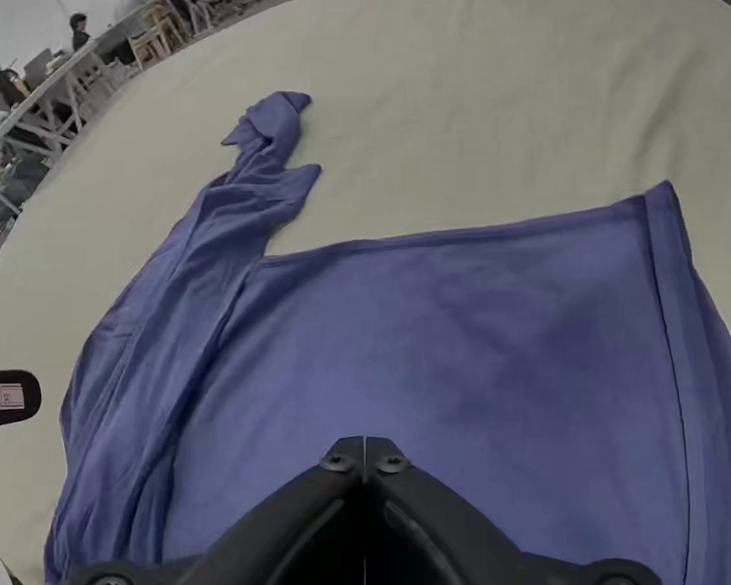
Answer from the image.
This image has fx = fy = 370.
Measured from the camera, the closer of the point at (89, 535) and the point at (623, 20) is the point at (89, 535).
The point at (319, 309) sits 0.262 m from the camera.
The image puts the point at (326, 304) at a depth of 0.263 m.
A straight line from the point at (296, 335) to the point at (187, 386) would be 0.095 m long.
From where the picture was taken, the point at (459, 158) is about 0.301 m away.
